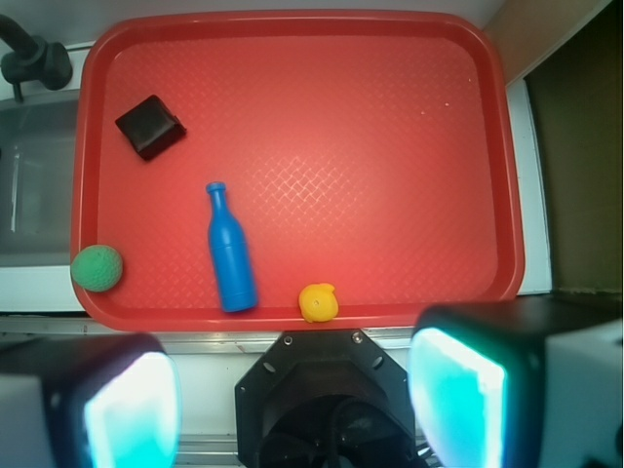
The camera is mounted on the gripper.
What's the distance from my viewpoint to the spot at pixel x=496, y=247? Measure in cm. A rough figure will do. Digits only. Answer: 30
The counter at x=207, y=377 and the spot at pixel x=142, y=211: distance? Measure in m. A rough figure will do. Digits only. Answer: 0.17
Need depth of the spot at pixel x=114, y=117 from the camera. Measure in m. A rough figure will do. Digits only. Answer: 0.30
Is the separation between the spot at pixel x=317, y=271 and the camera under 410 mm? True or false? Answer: true
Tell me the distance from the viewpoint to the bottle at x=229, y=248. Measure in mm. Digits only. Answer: 274
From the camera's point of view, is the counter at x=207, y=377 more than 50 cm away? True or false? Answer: false
